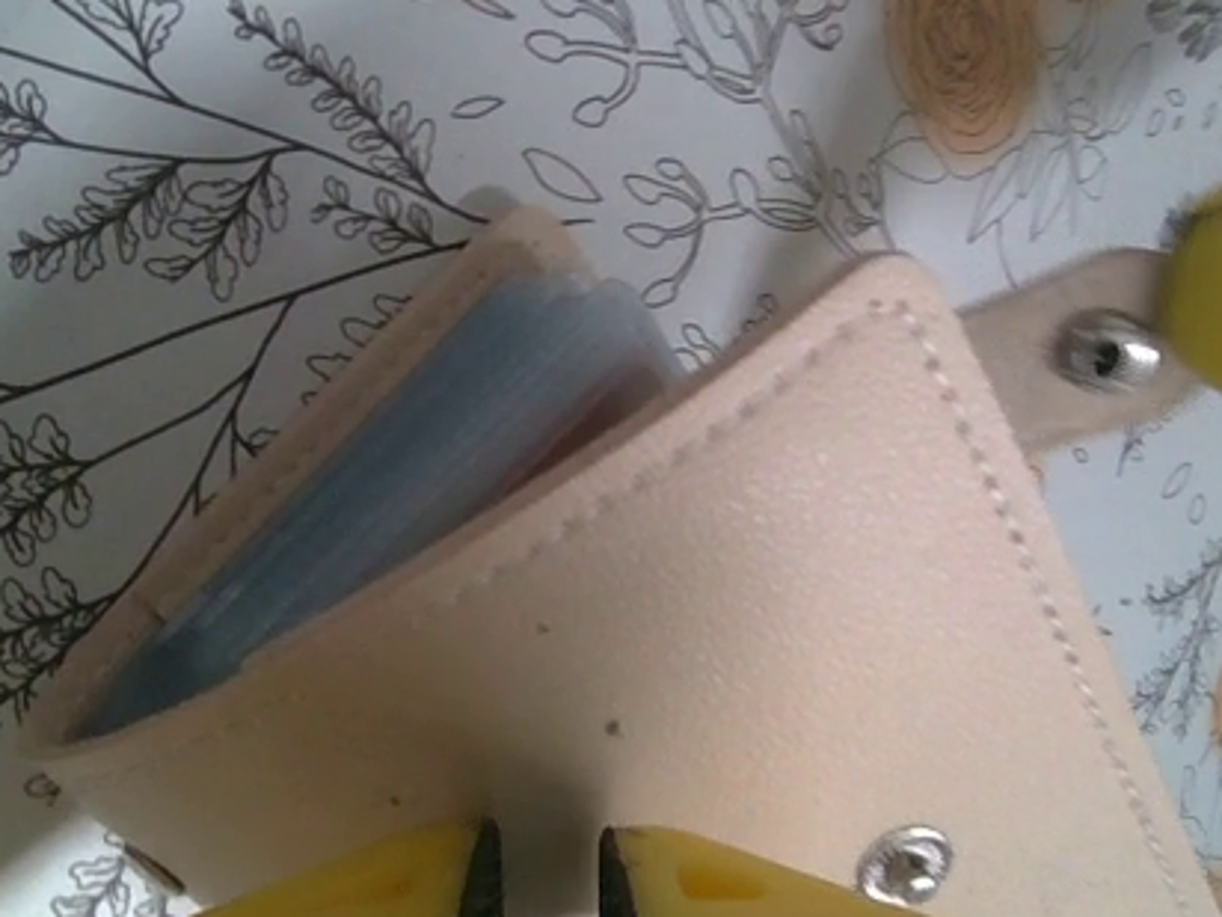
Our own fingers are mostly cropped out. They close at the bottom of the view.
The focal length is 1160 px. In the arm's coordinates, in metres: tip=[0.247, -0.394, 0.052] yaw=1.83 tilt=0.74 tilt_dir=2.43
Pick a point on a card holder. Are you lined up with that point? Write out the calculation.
Card holder: pixel (757, 600)
Going straight down, the gripper lands at: (551, 876)
Gap right in the picture ~ 0.010 m
Gap up in the picture ~ 0.023 m
Picture right, in the arm's axes = (cos(yaw), sin(yaw)) = (cos(1.83), sin(1.83)) = (-0.256, 0.967)
Picture up, in the arm's axes = (-sin(yaw), cos(yaw)) = (-0.967, -0.256)
Move = gap right * picture right + gap up * picture up = 0.010 * (-0.256, 0.967) + 0.023 * (-0.967, -0.256) = (-0.025, 0.004) m
Goal = tip + move = (0.247, -0.394) + (-0.025, 0.004) = (0.222, -0.390) m
Distance to move = sqrt((-0.025)**2 + 0.004**2) = 0.025 m
Lined up (within 0.02 m)? 0.025 >= 0.02, so no
